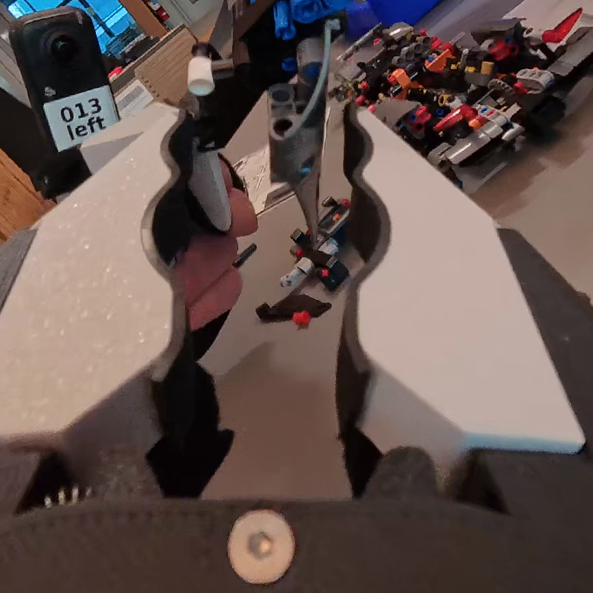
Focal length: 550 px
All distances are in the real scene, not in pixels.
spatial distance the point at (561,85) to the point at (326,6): 24 centimeters
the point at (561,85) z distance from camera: 29 centimeters
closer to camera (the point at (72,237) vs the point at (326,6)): the point at (72,237)
